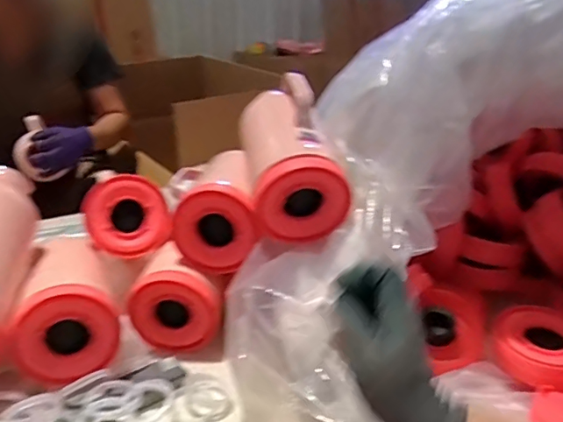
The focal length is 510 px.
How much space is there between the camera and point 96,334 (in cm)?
65.5

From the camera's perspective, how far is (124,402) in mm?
619

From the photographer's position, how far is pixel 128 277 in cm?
96.9

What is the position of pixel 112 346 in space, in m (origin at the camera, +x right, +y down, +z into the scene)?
(-0.217, 0.174, 0.660)

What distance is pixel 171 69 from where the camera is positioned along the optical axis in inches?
72.98

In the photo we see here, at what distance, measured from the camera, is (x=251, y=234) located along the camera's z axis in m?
0.706

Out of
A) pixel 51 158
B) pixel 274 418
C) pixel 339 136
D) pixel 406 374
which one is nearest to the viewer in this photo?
pixel 406 374

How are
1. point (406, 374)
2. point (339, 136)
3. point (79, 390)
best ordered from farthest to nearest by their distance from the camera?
point (339, 136), point (79, 390), point (406, 374)

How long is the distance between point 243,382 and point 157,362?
0.636 feet

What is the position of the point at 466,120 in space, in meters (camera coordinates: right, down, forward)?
(0.265, -0.130, 0.735)

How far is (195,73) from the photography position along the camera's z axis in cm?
184.8

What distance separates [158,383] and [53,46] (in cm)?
109.4

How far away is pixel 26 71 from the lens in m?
1.371

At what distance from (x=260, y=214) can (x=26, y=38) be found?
101.9cm

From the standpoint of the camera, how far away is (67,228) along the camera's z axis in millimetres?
1049

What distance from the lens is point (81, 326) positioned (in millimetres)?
652

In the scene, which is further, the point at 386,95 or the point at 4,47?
the point at 4,47

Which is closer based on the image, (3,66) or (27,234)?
(27,234)

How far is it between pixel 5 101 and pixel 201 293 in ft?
3.310

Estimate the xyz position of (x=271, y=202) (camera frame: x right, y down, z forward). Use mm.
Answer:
(-13, -11, 678)

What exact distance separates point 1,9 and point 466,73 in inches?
46.96

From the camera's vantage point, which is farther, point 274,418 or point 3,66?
point 3,66

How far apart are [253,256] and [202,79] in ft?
4.306
